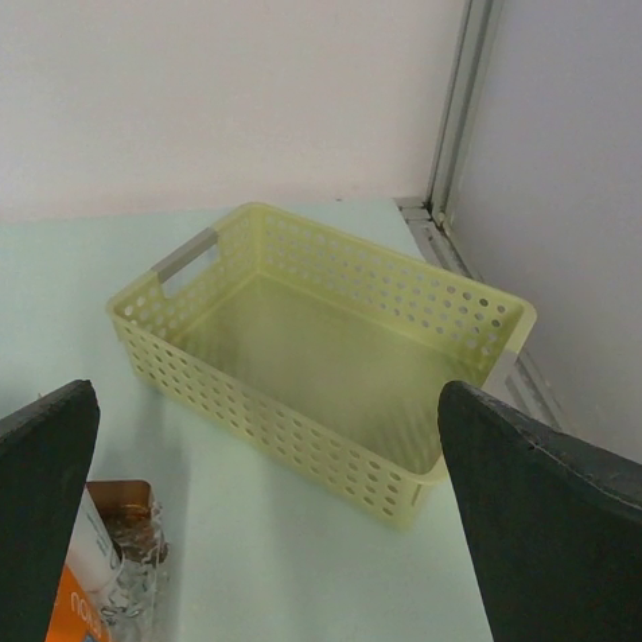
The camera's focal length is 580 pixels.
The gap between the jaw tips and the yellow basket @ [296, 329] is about 40.5cm.
